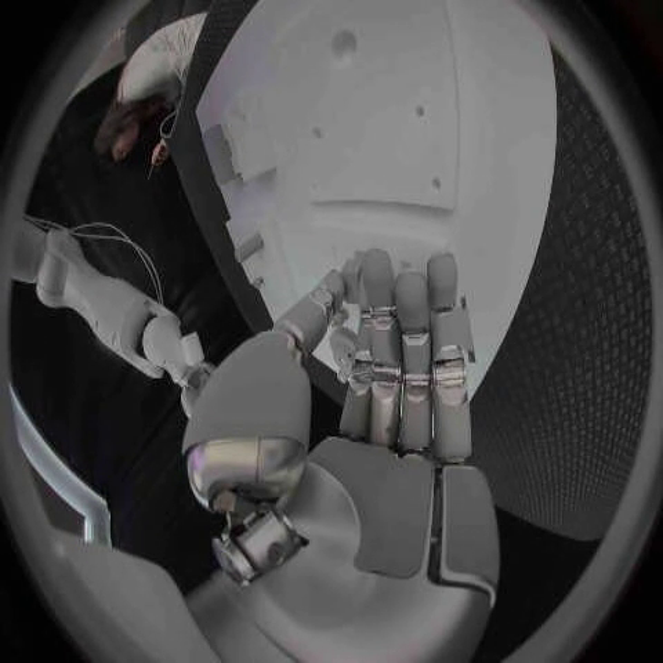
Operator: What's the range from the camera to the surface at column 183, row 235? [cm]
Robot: 76.6 cm
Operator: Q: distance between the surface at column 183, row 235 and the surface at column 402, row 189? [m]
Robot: 1.152 m
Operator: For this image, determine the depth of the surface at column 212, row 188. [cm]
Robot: 26.6 cm
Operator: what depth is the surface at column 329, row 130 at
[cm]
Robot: 9.3 cm
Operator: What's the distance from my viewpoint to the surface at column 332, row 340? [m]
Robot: 0.232 m
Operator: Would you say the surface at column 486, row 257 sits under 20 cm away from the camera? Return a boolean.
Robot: true
